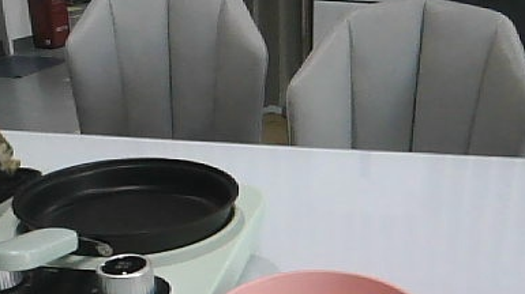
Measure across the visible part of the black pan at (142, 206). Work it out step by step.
Actual size ≈ 15.9 cm
Edge pixels: (12, 205), (232, 205)
Apparent size = 232 - 12 = 220 px
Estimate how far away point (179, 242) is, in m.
0.466
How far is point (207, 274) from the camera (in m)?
0.439
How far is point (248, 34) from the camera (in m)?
1.697
